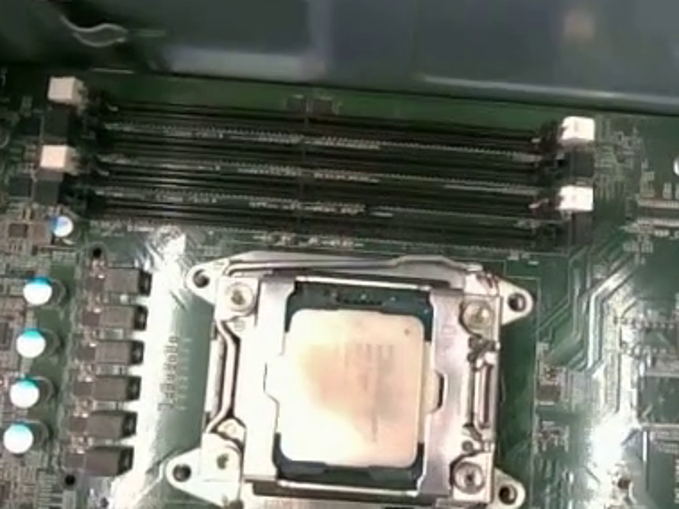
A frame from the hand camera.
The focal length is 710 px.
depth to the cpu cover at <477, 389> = 20.1 centimeters.
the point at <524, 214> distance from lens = 21.1 centimeters.
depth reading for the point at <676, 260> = 21.2 centimeters.
